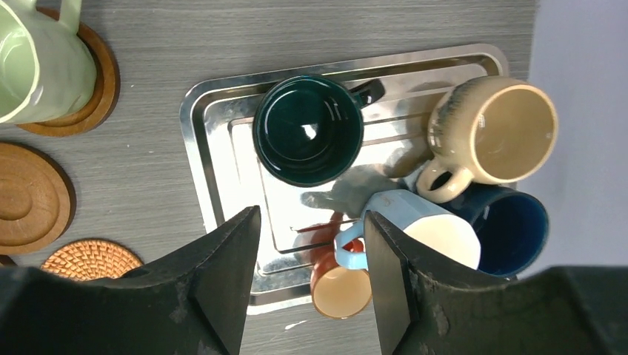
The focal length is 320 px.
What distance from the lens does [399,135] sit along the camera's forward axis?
0.355m

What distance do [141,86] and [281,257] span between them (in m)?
0.226

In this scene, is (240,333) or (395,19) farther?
(395,19)

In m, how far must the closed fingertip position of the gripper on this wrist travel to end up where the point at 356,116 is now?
0.132

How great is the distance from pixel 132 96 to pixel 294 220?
204 millimetres

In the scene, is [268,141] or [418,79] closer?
[268,141]

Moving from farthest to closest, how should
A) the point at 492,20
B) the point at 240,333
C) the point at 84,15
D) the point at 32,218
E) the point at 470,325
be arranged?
the point at 492,20, the point at 32,218, the point at 84,15, the point at 240,333, the point at 470,325

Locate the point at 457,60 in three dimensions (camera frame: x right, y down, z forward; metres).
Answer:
(0.153, -0.128, 0.345)

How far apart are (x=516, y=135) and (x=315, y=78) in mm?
216

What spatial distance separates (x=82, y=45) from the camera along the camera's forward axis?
10.47 inches

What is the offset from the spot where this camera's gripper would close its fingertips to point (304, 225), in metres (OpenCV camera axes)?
(-0.010, 0.036, 0.211)

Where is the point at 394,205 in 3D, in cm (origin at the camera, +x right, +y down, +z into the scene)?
(7.3, 2.5, 29.7)

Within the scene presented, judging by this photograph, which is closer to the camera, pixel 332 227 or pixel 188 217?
pixel 188 217

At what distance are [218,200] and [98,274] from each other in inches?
5.77

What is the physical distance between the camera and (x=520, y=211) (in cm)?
32.5

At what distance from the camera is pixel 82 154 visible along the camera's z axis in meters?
0.308

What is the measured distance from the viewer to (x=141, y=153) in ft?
1.039

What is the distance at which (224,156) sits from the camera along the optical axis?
1.077 ft

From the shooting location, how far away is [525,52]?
14.16 inches

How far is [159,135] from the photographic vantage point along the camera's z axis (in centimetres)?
31.6

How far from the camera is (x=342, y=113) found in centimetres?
28.4

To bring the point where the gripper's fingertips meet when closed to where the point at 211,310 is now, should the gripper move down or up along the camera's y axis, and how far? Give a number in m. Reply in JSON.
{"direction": "down", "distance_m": 0.017}

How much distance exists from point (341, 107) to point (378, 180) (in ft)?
0.387

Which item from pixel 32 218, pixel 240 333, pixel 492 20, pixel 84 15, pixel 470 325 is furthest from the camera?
pixel 492 20

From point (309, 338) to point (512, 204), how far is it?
0.922ft

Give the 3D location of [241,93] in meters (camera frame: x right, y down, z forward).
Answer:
(-0.074, -0.084, 0.317)

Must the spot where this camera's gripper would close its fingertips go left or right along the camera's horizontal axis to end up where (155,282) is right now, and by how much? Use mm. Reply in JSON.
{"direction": "left", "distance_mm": 27}
